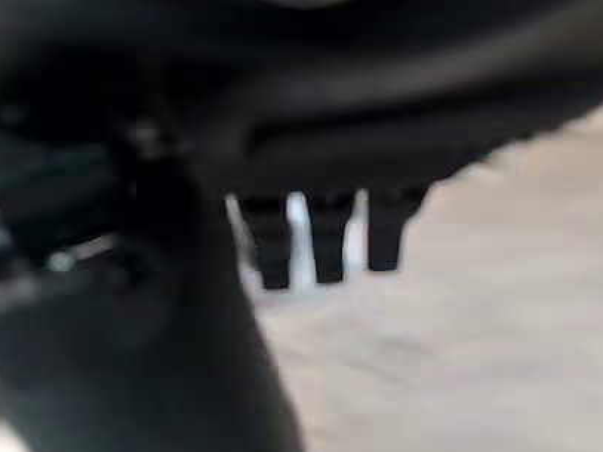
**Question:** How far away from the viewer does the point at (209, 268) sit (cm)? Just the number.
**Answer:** 6.4

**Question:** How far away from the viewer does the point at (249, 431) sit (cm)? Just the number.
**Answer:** 7.2

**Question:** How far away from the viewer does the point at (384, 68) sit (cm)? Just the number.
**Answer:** 5.5

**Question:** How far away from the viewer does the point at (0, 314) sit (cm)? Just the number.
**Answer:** 5.7

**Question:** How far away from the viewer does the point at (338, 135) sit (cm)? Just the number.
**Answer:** 6.3

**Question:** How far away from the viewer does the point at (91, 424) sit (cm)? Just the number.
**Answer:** 6.2

